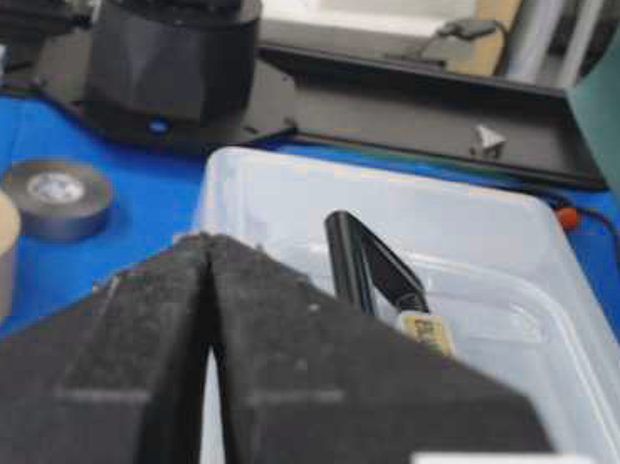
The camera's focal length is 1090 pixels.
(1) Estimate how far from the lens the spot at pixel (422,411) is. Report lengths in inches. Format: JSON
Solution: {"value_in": 3.4}
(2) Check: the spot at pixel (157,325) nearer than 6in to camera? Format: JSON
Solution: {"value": true}
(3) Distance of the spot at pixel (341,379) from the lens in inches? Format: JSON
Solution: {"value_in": 3.7}
